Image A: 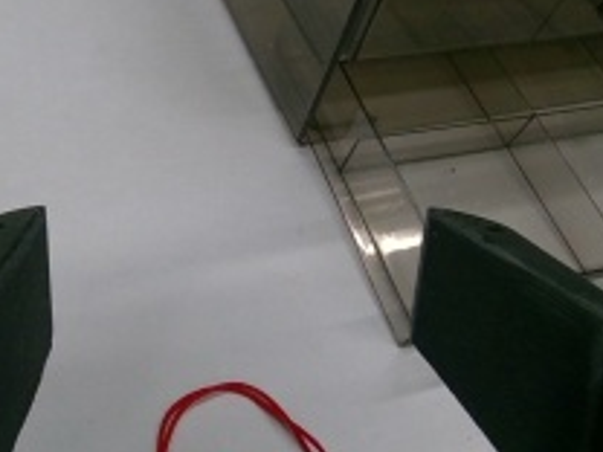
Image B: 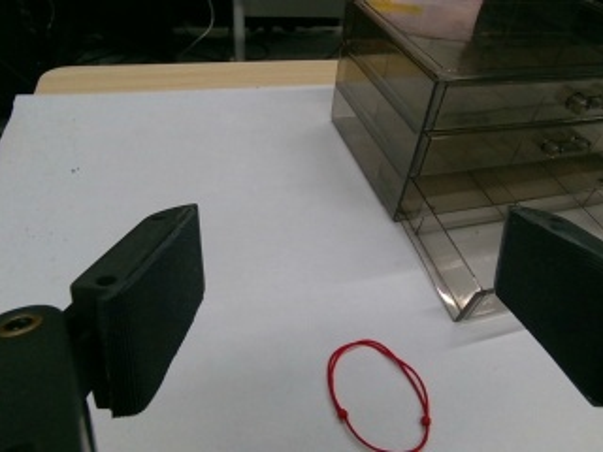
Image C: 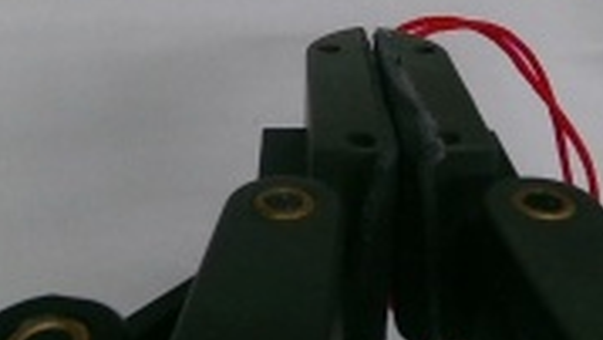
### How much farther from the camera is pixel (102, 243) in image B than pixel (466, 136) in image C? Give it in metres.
0.167 metres.

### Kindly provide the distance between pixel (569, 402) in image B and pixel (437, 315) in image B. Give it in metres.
Around 0.077 metres.

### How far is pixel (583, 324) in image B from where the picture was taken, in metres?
Around 0.076 metres.

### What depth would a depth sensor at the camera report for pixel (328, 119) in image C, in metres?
Around 0.088 metres.

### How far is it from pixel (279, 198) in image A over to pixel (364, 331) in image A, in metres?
Around 0.053 metres.

